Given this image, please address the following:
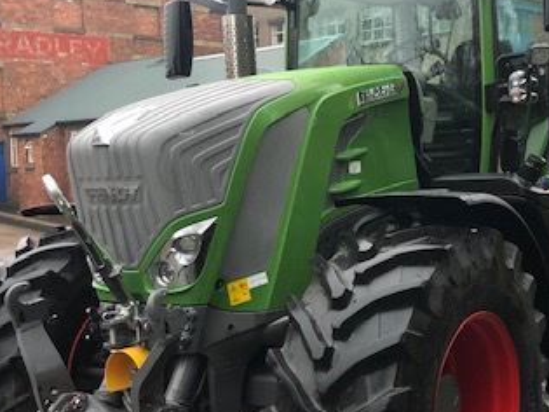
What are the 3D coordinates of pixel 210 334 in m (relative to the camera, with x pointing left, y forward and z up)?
(0.22, 3.08, -0.44)

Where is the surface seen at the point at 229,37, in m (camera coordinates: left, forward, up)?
(0.22, 4.59, 0.84)

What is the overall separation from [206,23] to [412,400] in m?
23.9

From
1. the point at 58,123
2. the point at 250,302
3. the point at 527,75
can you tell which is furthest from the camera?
the point at 58,123

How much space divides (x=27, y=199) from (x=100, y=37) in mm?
5510

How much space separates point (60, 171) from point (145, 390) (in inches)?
747

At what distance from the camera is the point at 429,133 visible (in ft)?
13.1

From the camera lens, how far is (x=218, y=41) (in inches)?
1044

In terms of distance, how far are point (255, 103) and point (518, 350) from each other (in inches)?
52.8

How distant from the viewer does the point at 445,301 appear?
286cm

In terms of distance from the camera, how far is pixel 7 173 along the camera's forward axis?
82.6 feet

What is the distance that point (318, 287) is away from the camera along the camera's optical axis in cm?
296

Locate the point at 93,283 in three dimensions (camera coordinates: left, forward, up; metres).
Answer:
(0.74, 3.75, -0.32)

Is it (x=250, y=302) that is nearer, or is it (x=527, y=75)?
(x=250, y=302)

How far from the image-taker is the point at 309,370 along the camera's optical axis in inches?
108

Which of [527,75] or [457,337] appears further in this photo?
[527,75]

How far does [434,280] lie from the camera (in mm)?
2847

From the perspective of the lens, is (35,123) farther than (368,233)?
Yes

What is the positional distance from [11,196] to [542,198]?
902 inches

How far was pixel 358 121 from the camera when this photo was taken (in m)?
3.47

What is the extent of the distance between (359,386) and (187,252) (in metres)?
0.77

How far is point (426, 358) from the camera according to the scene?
2.77 metres

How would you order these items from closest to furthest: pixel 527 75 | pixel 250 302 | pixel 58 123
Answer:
pixel 250 302
pixel 527 75
pixel 58 123
